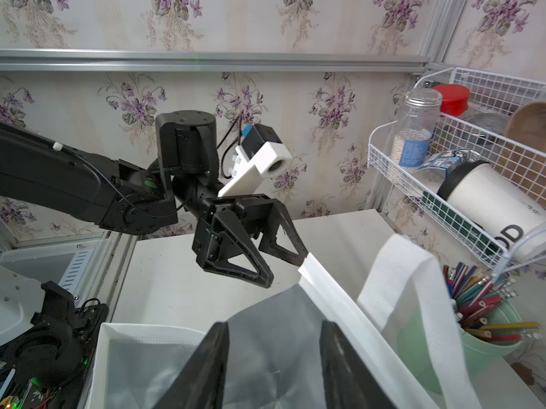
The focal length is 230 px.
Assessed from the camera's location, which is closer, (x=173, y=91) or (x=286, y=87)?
(x=173, y=91)

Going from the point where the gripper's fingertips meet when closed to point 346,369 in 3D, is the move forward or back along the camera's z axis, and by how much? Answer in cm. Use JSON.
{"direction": "back", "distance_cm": 2.9}

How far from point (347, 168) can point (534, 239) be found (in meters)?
0.444

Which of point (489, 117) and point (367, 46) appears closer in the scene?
point (489, 117)

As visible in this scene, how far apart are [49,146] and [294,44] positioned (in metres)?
0.449

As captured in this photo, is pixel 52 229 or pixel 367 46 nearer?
pixel 367 46

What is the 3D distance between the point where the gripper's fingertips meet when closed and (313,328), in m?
0.169

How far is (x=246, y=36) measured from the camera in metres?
0.448

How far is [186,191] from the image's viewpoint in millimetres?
300

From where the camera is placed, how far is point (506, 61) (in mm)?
420

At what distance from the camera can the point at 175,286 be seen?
50.0cm

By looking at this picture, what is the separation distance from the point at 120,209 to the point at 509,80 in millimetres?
604

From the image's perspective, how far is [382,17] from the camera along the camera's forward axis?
48.1 centimetres

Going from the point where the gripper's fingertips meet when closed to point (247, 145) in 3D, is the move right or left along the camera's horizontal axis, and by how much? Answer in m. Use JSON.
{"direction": "left", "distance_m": 0.026}

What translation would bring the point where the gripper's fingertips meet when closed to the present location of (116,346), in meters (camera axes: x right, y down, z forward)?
(-0.120, 0.051, 0.080)

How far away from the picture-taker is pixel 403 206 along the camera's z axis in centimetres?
68.0

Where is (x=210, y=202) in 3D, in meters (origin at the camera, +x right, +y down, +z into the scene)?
(-0.065, -0.002, 0.240)

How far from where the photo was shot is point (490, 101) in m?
0.410

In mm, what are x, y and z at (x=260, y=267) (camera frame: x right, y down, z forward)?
(-12, 55, 216)

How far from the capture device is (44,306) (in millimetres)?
312

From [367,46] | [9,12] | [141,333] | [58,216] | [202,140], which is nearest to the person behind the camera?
[141,333]

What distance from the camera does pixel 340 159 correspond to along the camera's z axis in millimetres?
664

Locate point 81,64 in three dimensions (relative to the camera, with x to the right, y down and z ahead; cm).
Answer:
(-32.6, -22.3, 38.6)

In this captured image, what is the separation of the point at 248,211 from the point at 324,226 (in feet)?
1.456

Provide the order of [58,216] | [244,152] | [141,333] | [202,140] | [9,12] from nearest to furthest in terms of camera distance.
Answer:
[141,333] < [244,152] < [202,140] < [9,12] < [58,216]

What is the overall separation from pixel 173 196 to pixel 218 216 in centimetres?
9.5

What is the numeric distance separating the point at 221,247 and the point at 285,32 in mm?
435
